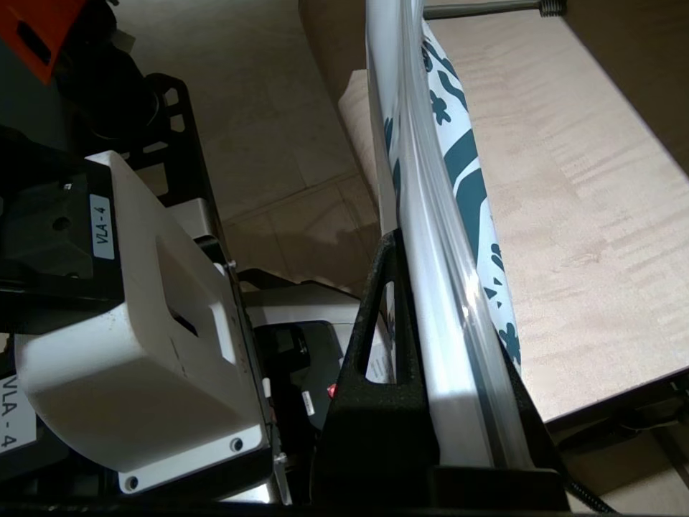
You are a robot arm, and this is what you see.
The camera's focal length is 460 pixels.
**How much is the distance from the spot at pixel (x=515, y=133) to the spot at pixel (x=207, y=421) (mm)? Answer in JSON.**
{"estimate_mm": 330}

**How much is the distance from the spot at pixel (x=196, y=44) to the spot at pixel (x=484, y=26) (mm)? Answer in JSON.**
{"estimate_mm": 1471}

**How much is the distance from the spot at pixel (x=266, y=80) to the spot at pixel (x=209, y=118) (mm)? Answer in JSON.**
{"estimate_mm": 219}

